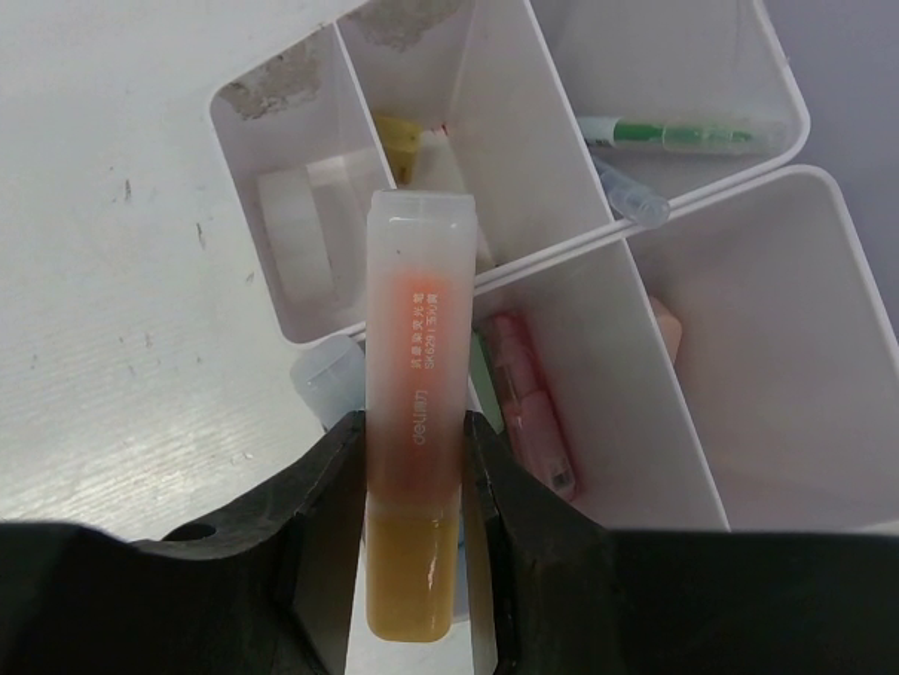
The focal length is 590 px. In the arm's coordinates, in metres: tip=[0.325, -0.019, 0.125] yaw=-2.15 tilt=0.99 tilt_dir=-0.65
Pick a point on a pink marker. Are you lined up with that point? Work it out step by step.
Pink marker: pixel (531, 403)
Where the gripper would land if lowered vertically: (413, 427)
Gap right in the image ~ 0.056 m
Gap up in the image ~ 0.009 m
Image right, in the arm's axes = (cos(yaw), sin(yaw)) = (cos(-2.15), sin(-2.15)) = (-0.547, -0.837)
Image up, in the arm's axes = (-sin(yaw), cos(yaw)) = (0.837, -0.547)
Move = gap right * image right + gap up * image up = 0.056 * (-0.547, -0.837) + 0.009 * (0.837, -0.547) = (-0.023, -0.052) m
Target = tip + move = (0.325, -0.019) + (-0.023, -0.052) = (0.302, -0.071) m
Distance to move = sqrt((-0.023)**2 + (-0.052)**2) = 0.057 m
Lined up (within 0.02 m)? 0.057 >= 0.02, so no
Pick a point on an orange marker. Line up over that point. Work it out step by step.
Orange marker: pixel (419, 387)
Where the gripper would land if lowered vertically: (413, 427)
Gap right in the image ~ 0.000 m
Gap up in the image ~ 0.009 m
Image right, in the arm's axes = (cos(yaw), sin(yaw)) = (cos(-2.15), sin(-2.15)) = (-0.547, -0.837)
Image up, in the arm's axes = (-sin(yaw), cos(yaw)) = (0.837, -0.547)
Move = gap right * image right + gap up * image up = 0.000 * (-0.547, -0.837) + 0.009 * (0.837, -0.547) = (0.008, -0.005) m
Target = tip + move = (0.325, -0.019) + (0.008, -0.005) = (0.333, -0.024) m
Distance to move = sqrt(0.008**2 + (-0.005)**2) = 0.009 m
Lined up before the move (within 0.02 m)? 0.009 < 0.02, so yes
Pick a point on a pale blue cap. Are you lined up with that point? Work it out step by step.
Pale blue cap: pixel (327, 379)
Where the gripper would land if lowered vertically: (413, 427)
Gap right in the image ~ -0.025 m
Gap up in the image ~ 0.014 m
Image right, in the arm's axes = (cos(yaw), sin(yaw)) = (cos(-2.15), sin(-2.15)) = (-0.547, -0.837)
Image up, in the arm's axes = (-sin(yaw), cos(yaw)) = (0.837, -0.547)
Move = gap right * image right + gap up * image up = -0.025 * (-0.547, -0.837) + 0.014 * (0.837, -0.547) = (0.025, 0.013) m
Target = tip + move = (0.325, -0.019) + (0.025, 0.013) = (0.350, -0.006) m
Distance to move = sqrt(0.025**2 + 0.013**2) = 0.028 m
Lined up (within 0.02 m)? 0.028 >= 0.02, so no
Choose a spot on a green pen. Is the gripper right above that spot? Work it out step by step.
Green pen: pixel (676, 137)
Where the gripper would land if lowered vertically: (413, 427)
Gap right in the image ~ 0.077 m
Gap up in the image ~ 0.085 m
Image right, in the arm's axes = (cos(yaw), sin(yaw)) = (cos(-2.15), sin(-2.15)) = (-0.547, -0.837)
Image up, in the arm's axes = (-sin(yaw), cos(yaw)) = (0.837, -0.547)
Move = gap right * image right + gap up * image up = 0.077 * (-0.547, -0.837) + 0.085 * (0.837, -0.547) = (0.029, -0.111) m
Target = tip + move = (0.325, -0.019) + (0.029, -0.111) = (0.354, -0.130) m
Distance to move = sqrt(0.029**2 + (-0.111)**2) = 0.115 m
Lined up (within 0.02 m)? 0.115 >= 0.02, so no
